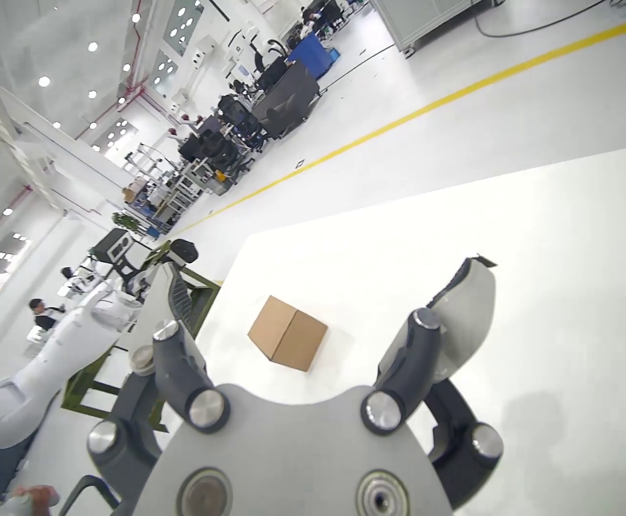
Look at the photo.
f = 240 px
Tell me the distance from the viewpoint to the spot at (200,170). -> 3.60 meters
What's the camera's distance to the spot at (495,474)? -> 0.18 meters
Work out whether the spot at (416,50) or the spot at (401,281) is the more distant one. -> the spot at (416,50)
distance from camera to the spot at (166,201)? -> 4.63 meters
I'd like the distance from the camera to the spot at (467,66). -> 1.50 meters
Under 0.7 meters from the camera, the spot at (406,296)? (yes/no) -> yes
